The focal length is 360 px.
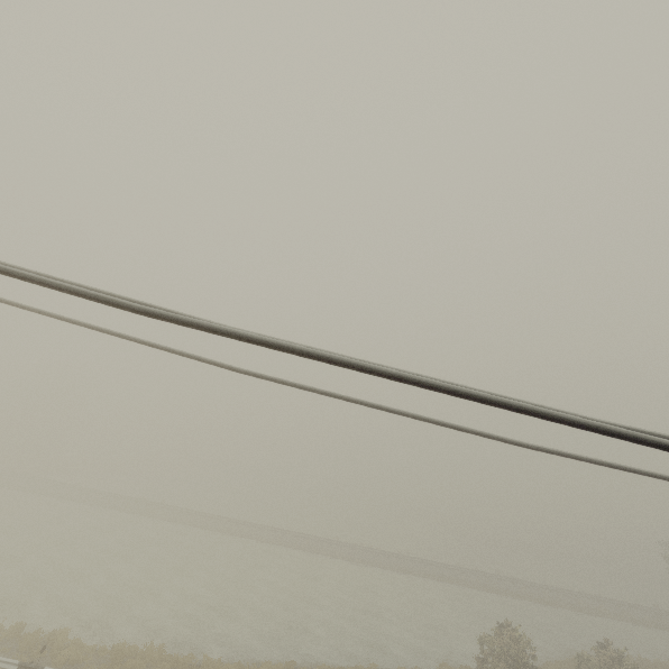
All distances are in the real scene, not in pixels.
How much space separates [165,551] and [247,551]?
27.7ft

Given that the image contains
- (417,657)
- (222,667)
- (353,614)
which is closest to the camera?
(222,667)

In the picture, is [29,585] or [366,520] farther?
[366,520]

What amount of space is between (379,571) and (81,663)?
30.3 meters

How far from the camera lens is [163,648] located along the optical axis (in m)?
18.3

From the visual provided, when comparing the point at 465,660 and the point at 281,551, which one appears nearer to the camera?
the point at 465,660

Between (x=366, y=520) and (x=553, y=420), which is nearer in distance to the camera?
(x=553, y=420)

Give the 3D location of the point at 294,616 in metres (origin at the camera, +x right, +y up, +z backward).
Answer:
(-2.71, -19.54, -24.67)

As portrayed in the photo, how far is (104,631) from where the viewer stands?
18963 mm

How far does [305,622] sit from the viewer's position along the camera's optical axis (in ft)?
79.2

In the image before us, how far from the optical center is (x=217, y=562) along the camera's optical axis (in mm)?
32954

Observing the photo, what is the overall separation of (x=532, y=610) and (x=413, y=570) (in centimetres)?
1177

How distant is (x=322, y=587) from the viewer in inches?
1225

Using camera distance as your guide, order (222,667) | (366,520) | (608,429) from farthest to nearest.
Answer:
1. (366,520)
2. (222,667)
3. (608,429)
